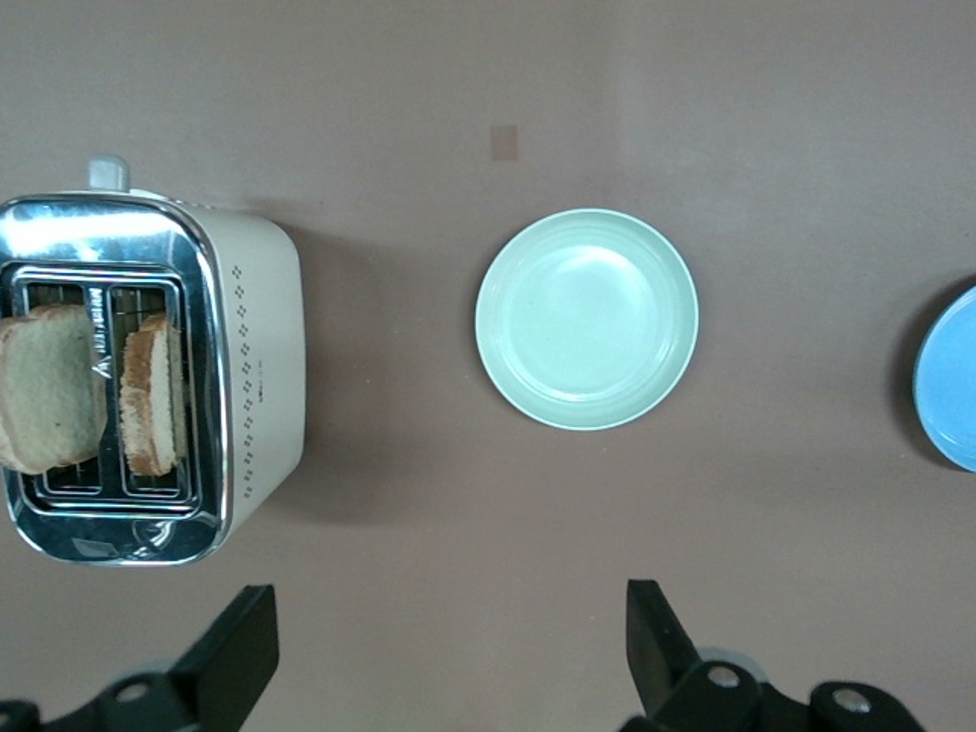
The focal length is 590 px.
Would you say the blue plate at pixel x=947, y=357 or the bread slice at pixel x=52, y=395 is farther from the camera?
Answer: blue plate
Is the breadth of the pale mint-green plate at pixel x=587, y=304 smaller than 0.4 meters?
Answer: Yes
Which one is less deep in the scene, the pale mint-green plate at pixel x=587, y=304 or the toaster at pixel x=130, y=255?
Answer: toaster
